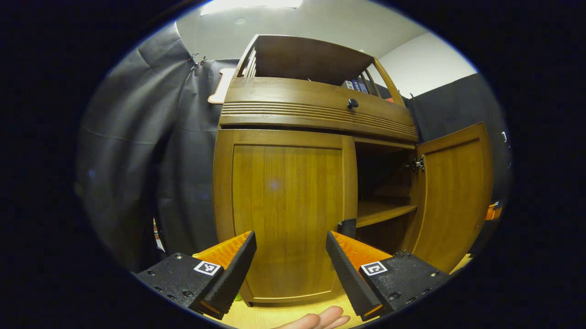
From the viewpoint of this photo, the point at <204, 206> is 0.59 meters away.
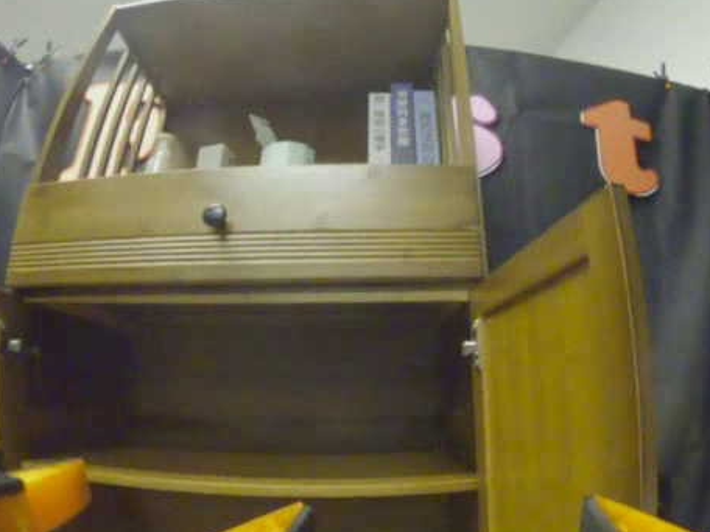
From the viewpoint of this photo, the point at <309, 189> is 0.54 meters away.
